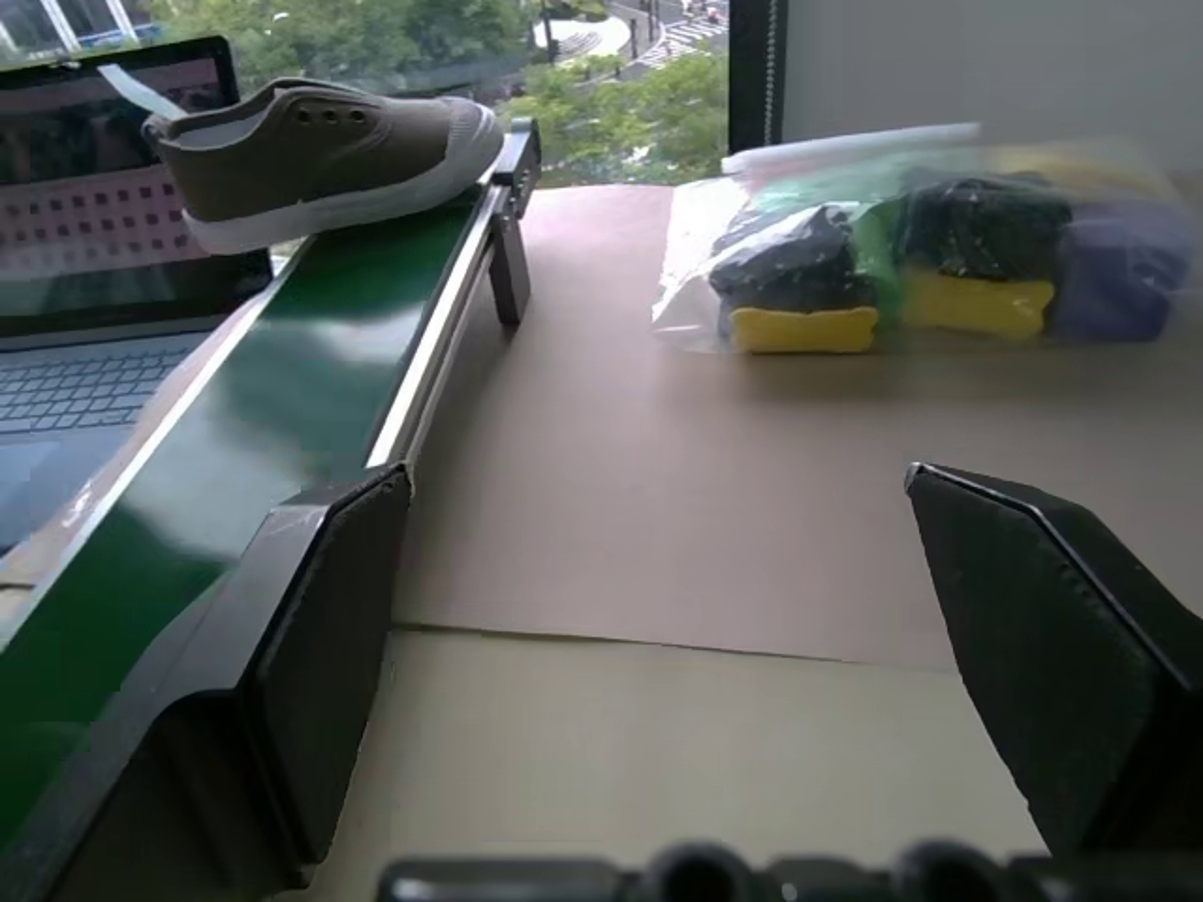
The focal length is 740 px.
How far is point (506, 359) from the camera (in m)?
0.392
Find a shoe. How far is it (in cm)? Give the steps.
Position in the image: (307, 158)
Opposite edges: (175, 185), (490, 113)
Size in the image = √((490 − 175)² + (185 − 113)²) = 323 px
Actual size ≈ 15.9 cm
Distance = focal length × actual size / size in the image = 740 × 15.9 / 323 = 36.4 cm
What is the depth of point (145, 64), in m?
0.556
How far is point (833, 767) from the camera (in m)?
0.212
